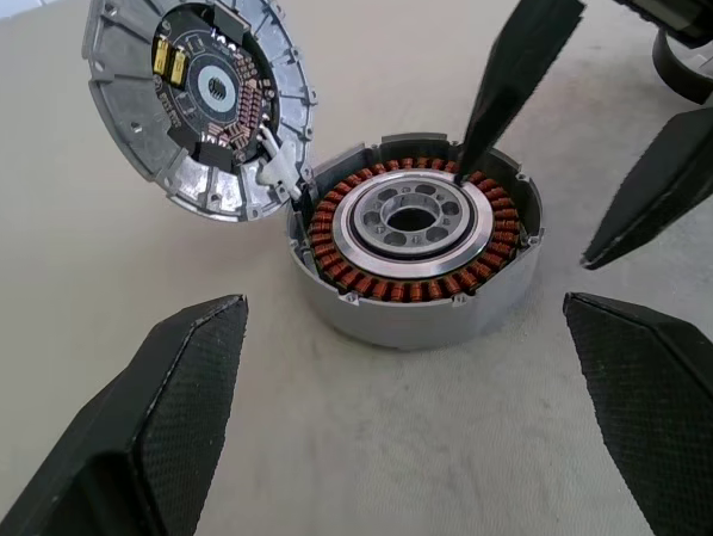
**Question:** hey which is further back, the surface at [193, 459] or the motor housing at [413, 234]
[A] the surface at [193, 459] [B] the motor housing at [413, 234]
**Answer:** [B] the motor housing at [413, 234]

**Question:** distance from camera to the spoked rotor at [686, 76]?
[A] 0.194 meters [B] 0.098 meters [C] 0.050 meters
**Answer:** [A] 0.194 meters

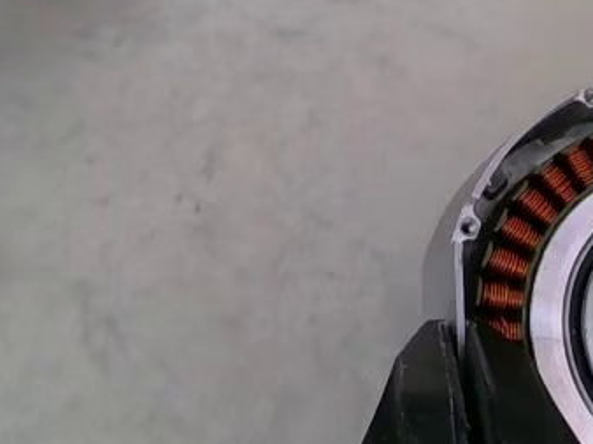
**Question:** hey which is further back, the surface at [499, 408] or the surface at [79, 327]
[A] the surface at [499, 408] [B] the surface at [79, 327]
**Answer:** [B] the surface at [79, 327]

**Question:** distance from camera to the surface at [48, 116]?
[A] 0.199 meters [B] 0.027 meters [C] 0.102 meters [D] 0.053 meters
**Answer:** [A] 0.199 meters

